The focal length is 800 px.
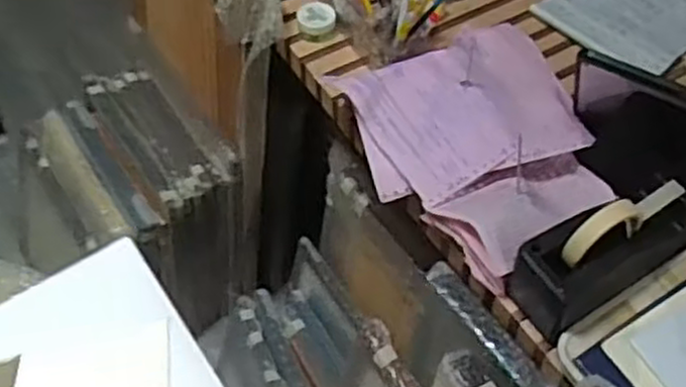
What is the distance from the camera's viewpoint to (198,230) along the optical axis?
138.9 cm

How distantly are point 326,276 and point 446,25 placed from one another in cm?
45.8

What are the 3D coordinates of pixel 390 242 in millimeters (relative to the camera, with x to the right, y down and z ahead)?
(70, 70, 1159)

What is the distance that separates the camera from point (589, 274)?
76.5cm

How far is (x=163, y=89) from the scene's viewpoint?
4.773 feet

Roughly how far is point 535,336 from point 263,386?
0.615 meters

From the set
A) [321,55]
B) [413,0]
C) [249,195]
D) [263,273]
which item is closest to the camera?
[413,0]

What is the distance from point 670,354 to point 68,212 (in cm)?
104.9

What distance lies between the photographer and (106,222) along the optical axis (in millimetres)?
1321

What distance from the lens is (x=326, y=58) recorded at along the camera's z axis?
1.065m

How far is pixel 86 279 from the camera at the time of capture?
0.532 m

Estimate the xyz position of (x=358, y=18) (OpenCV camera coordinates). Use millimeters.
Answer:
(20, -219, 999)

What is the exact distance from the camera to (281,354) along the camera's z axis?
51.81 inches

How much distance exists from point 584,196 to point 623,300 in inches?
6.40

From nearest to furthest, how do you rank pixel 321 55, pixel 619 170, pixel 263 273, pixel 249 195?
pixel 619 170 → pixel 321 55 → pixel 249 195 → pixel 263 273

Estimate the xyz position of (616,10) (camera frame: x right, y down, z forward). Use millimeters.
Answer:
(385, -257, 1083)

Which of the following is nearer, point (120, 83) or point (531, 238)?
point (531, 238)

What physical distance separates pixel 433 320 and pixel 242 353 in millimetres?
535

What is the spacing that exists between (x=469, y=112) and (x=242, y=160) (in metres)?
0.487

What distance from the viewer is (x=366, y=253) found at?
1.210 m

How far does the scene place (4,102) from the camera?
2.051 m

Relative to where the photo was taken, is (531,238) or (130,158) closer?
(531,238)
